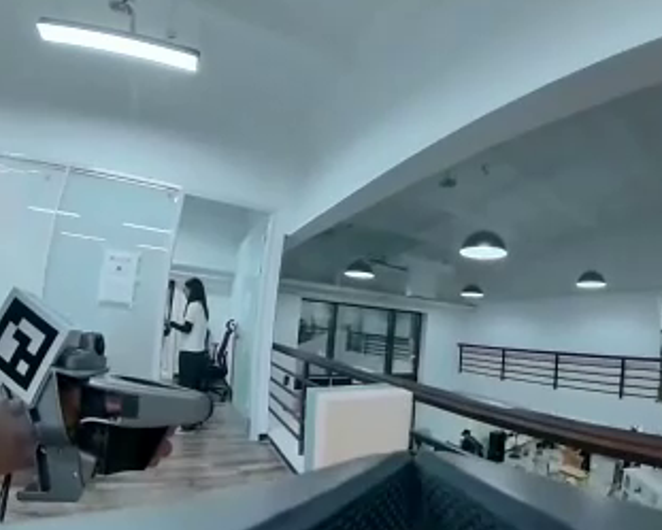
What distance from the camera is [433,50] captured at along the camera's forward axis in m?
1.62

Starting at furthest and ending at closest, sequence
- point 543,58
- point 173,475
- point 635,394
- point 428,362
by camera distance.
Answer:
point 428,362, point 635,394, point 173,475, point 543,58

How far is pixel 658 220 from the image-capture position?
337.1 centimetres

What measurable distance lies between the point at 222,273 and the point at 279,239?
2.21 metres

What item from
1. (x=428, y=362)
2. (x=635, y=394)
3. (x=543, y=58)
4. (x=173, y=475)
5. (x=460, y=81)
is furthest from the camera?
(x=428, y=362)

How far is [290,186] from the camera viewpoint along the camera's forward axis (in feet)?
11.45

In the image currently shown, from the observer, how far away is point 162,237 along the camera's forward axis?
296.8cm

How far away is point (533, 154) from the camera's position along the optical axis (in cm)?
302.7

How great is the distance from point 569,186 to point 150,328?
16.345ft

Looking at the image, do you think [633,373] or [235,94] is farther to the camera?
[633,373]

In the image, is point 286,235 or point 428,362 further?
point 428,362

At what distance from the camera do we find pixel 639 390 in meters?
3.58

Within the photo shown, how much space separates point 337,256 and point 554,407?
201.78 inches

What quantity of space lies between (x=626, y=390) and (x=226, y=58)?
7.37 meters

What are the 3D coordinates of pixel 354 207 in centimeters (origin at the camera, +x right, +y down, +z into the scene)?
(16.7, -43.4, 243.1)

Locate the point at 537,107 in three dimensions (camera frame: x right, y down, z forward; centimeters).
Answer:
(75.5, -63.4, 100.5)

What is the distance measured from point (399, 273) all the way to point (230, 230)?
115.58 inches

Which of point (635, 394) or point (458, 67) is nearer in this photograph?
point (458, 67)

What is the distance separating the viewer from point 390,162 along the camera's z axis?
5.868 ft

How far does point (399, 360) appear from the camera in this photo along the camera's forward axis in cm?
608.4

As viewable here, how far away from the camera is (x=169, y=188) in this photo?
3006 mm

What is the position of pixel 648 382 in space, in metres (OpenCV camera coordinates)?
(5.221, 1.970, 3.492)

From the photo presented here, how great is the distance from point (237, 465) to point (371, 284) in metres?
3.97
